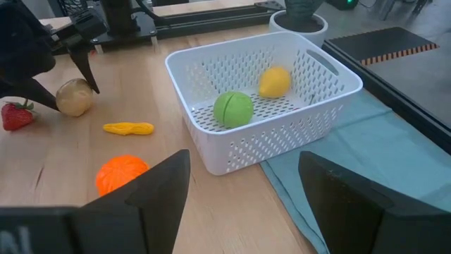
Operator: Which way should the gripper move sideways to back away from the orange fruit @ <124, 168>, right or left, from the camera's view?
Robot: right
Operator: Cutting the photo along a vertical line between the orange fruit @ <124, 168> and the lemon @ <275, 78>, which half, left or right, would the lemon end up in?
Robot: right
Operator: If a scanner read this picture from top to bottom, which of the orange fruit @ <124, 168> or the green ball would get scanned last?
Robot: the orange fruit
Operator: With equal real widths, which would appear wider in the image: the orange fruit @ <124, 168> or the lemon?
Robot: the orange fruit
Operator: Assuming identical actual sizes, which would cover more pixels: the orange fruit @ <124, 168> or the lemon?
Robot: the orange fruit
Operator: If the items were listed from top to bottom as they appear in the image, would the lemon come after the orange fruit @ <124, 168>?
Robot: no
